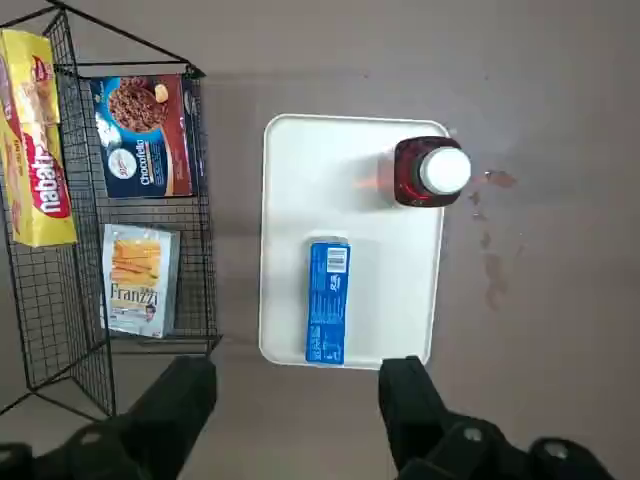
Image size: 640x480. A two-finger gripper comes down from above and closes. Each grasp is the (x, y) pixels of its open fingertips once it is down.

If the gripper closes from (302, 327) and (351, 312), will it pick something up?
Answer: Yes

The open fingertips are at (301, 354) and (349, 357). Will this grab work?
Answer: No

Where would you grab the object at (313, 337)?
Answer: [[303, 297], [352, 299]]

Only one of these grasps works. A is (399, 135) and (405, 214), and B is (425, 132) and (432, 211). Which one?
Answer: B

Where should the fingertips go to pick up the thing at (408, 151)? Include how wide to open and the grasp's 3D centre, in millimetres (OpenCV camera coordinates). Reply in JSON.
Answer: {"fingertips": [[389, 168], [481, 176]], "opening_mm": 85, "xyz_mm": [103, -65, 354]}

